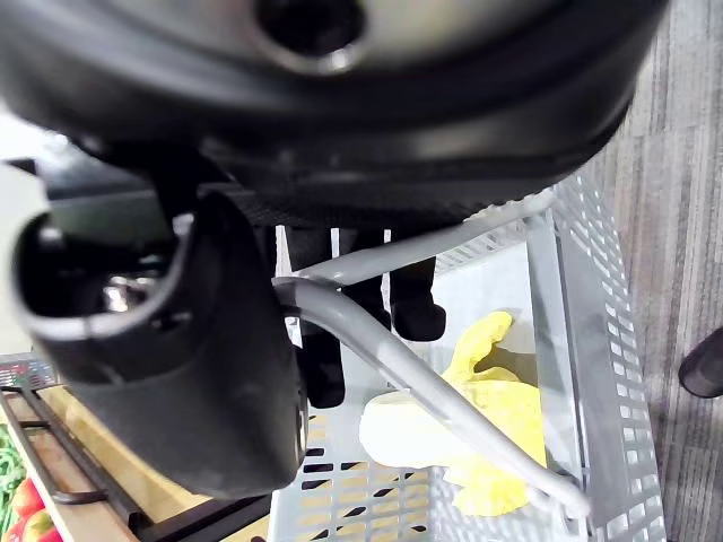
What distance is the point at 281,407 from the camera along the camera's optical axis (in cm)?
6.8

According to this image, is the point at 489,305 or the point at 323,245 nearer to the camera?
the point at 323,245

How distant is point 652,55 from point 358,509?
2.609 ft

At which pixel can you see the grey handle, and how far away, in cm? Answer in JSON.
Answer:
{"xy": [397, 356], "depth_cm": 9.2}

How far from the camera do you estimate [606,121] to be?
0.052 meters

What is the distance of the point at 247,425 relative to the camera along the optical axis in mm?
60

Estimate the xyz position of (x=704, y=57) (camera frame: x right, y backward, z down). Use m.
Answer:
(0.528, -0.516, -0.343)

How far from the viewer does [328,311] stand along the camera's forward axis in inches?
3.48

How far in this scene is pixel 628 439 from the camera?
0.187 m

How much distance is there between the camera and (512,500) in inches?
8.79

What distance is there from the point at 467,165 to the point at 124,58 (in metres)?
0.043

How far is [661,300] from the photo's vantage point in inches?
22.84

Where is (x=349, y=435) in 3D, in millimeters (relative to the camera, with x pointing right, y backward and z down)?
(-16, -294, 138)

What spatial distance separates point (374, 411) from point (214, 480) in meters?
0.228

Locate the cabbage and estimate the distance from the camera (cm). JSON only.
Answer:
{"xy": [398, 434], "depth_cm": 26.1}

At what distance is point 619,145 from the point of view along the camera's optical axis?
0.606 meters

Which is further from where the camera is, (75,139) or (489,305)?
(489,305)

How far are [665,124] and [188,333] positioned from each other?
2.545 ft

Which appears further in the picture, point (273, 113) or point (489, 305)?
point (489, 305)
